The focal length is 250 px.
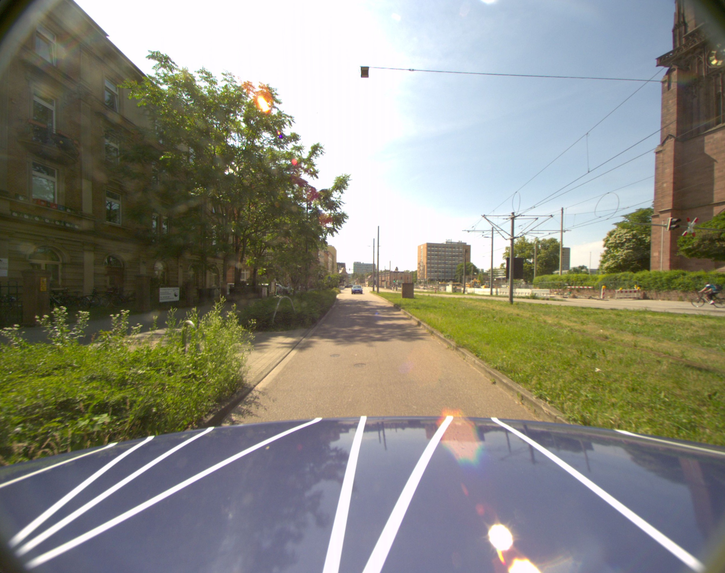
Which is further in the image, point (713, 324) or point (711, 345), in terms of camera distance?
point (713, 324)

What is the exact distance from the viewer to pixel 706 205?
31.5 meters

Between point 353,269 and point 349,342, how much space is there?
201ft

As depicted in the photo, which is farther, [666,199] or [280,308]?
[666,199]

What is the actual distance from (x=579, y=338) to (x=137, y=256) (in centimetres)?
2520

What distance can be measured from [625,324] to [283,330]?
14277 mm

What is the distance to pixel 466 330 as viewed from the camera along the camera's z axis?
8.61 metres

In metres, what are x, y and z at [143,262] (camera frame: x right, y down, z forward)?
(-15.89, -1.98, 18.38)

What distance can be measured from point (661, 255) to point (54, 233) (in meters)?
59.7

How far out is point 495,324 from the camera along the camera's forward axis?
1045 cm

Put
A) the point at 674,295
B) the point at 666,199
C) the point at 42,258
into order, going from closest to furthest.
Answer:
the point at 42,258, the point at 674,295, the point at 666,199

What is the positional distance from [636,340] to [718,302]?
64.0ft

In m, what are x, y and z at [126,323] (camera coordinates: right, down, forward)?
(-9.01, 1.28, 9.68)

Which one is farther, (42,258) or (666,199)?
(666,199)

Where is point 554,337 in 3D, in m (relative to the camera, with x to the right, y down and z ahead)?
(6.09, 1.54, 8.14)

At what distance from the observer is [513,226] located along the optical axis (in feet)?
66.3

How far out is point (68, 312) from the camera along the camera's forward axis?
37.2 feet

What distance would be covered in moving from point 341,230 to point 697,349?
1925cm

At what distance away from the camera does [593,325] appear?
10.6 metres

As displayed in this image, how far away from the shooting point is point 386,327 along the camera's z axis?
33.3ft

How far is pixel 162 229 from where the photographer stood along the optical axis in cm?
2026

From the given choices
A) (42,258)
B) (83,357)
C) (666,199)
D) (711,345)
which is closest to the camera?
(83,357)

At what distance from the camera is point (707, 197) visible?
31.5 metres
